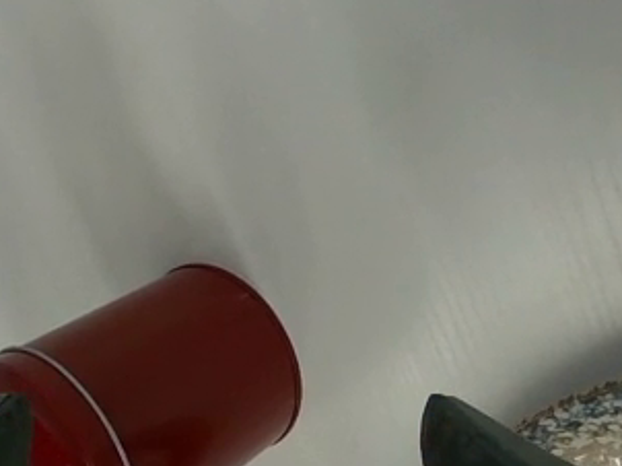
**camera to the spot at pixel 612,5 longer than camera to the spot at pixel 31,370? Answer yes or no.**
No.

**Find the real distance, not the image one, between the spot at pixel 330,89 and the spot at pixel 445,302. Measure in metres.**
About 0.077 metres.

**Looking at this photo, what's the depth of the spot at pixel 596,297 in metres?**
About 0.233 metres.

